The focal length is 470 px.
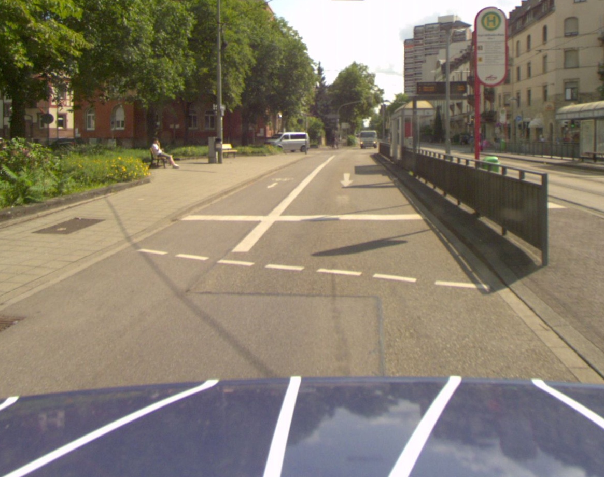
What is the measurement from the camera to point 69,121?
59268 mm

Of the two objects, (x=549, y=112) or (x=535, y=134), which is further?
(x=535, y=134)

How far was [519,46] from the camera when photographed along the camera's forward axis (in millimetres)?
59827

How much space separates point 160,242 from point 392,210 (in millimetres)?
4969

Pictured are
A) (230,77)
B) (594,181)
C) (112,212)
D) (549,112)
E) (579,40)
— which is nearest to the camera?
(112,212)

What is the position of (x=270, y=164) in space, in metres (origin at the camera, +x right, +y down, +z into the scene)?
(-1.70, -3.94, 24.87)

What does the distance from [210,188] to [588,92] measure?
48953 millimetres

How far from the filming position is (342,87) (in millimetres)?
73086

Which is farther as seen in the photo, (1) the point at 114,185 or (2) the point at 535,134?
(2) the point at 535,134

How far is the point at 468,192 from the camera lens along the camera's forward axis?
27.8 ft

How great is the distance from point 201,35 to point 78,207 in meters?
20.0

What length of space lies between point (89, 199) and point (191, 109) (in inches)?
1475

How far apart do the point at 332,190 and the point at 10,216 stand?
8.31 meters

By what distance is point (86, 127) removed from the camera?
49257mm

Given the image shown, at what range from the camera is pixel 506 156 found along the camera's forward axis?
101 feet

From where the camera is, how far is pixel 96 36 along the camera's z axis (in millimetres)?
17159

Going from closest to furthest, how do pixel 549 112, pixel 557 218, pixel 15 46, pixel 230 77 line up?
pixel 557 218
pixel 15 46
pixel 230 77
pixel 549 112

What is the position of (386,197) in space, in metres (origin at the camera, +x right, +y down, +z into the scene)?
(2.16, -1.08, 12.22)

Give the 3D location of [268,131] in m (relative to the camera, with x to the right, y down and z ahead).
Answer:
(-3.95, -12.43, 53.84)

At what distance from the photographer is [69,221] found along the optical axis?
30.2ft

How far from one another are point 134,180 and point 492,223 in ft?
32.2

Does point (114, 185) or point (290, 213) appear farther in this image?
point (114, 185)

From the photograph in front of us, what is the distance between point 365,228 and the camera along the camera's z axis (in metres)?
8.33
